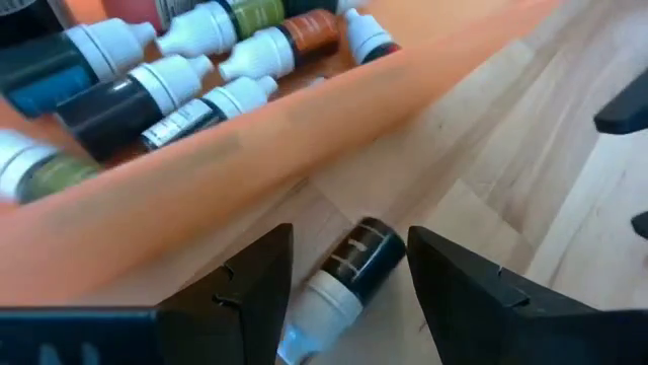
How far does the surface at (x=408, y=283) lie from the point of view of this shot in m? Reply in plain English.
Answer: The surface at (x=408, y=283) lies at roughly 0.118 meters from the camera.
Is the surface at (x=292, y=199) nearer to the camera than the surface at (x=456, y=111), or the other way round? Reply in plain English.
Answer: Between the surface at (x=456, y=111) and the surface at (x=292, y=199), the one more in the foreground is the surface at (x=292, y=199).
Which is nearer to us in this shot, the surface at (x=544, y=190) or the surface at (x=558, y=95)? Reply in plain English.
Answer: Between the surface at (x=544, y=190) and the surface at (x=558, y=95), the lens is nearest to the surface at (x=544, y=190).
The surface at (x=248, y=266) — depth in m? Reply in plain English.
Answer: The surface at (x=248, y=266) has a depth from the camera of 0.073 meters.
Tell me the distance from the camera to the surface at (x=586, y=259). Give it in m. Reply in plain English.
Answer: The depth of the surface at (x=586, y=259) is 0.143 meters.
